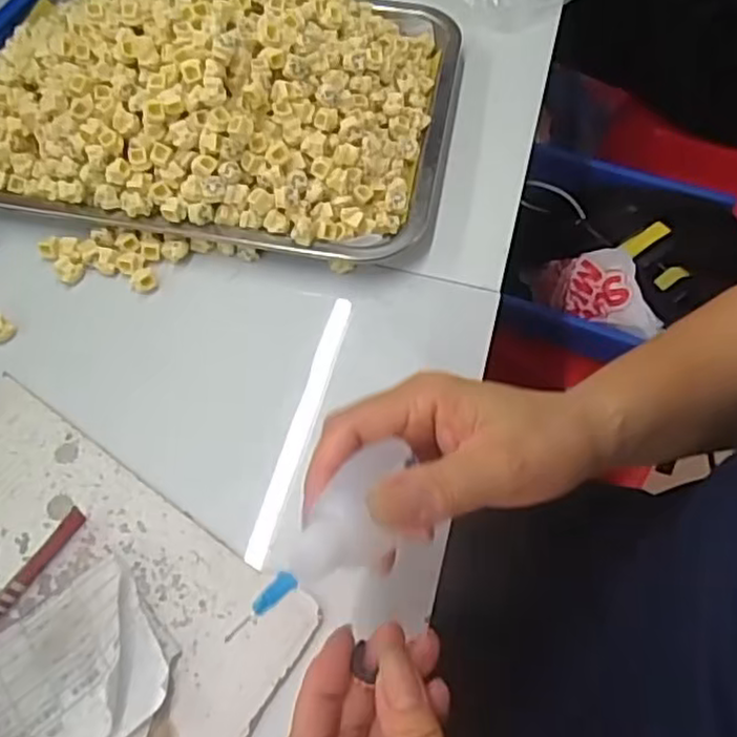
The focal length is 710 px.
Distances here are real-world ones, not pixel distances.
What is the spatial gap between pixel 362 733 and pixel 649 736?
119 millimetres

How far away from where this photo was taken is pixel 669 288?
2.478ft

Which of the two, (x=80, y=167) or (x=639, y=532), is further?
(x=80, y=167)

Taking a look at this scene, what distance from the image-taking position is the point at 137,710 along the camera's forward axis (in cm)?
30.9

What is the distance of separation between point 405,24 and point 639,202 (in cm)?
37.9

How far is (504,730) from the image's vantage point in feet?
1.025

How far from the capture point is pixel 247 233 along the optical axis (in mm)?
431

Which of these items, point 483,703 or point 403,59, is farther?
point 403,59

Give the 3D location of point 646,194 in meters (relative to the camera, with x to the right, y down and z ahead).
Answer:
(0.310, -0.197, 0.800)

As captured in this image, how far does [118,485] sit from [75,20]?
0.322 metres

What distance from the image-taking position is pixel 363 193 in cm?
44.3

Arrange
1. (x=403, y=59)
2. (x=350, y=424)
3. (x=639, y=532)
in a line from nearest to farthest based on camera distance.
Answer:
(x=350, y=424) → (x=639, y=532) → (x=403, y=59)

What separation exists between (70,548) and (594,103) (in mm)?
1194

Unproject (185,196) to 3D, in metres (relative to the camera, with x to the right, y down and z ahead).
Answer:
(-0.113, -0.106, 0.425)

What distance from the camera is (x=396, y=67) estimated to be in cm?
49.7

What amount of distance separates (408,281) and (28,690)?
0.954ft

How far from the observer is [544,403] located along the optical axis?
29.5 centimetres

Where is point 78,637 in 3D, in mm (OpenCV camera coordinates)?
(-133, 122, 325)

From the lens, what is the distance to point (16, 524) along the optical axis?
357 millimetres

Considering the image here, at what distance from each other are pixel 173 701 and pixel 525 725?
15.2 centimetres

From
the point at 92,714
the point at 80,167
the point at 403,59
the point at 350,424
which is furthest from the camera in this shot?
the point at 403,59

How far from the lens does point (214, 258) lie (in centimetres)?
44.2

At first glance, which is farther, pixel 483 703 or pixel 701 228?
pixel 701 228
